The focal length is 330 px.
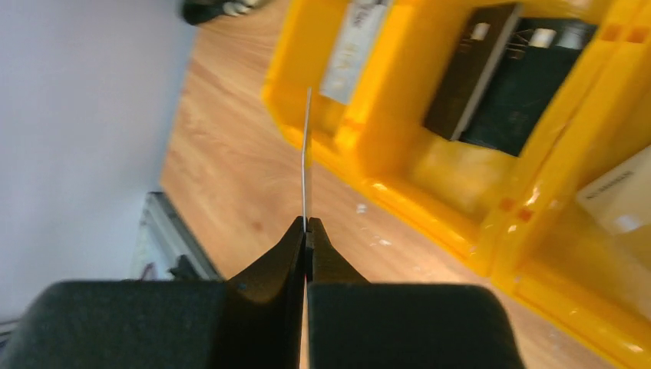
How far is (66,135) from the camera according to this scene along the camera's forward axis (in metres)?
0.57

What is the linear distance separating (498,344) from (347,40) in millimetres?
324

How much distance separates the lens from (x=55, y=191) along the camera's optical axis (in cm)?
60.3

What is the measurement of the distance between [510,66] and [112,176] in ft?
2.30

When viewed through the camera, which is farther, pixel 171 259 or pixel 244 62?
pixel 171 259

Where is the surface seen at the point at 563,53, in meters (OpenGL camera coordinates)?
(0.147, 0.079, -0.199)

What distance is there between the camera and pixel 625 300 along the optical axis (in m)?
0.19

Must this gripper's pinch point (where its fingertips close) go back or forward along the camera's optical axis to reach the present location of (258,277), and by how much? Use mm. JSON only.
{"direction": "back", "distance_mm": 69}

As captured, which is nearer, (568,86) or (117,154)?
(568,86)

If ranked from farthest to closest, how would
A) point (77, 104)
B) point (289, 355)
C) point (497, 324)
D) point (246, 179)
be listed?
point (77, 104) → point (246, 179) → point (289, 355) → point (497, 324)

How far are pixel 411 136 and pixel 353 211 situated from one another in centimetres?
9.8

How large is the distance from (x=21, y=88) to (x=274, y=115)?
0.46 m

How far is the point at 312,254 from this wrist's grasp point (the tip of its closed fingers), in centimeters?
5.0

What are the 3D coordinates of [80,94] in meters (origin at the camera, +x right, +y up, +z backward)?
(-0.413, 0.150, -0.558)

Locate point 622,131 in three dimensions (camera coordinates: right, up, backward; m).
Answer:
(0.178, 0.030, -0.194)

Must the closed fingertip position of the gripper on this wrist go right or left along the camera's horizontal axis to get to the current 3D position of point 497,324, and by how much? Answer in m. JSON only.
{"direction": "right", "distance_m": 0.023}

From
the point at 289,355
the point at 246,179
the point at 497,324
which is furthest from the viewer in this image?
the point at 246,179

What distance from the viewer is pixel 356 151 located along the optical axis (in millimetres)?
243

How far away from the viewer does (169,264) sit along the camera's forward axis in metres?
0.63

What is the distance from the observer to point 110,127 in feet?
2.00

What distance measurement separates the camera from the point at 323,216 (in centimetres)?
36.2

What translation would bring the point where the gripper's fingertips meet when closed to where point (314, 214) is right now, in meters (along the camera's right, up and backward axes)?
(-0.003, -0.016, -0.221)

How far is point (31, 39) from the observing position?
0.49 metres

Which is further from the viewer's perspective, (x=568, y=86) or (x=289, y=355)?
(x=568, y=86)

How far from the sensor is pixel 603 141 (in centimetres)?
17.5

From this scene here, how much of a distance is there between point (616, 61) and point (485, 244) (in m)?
0.10

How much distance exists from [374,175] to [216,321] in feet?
0.80
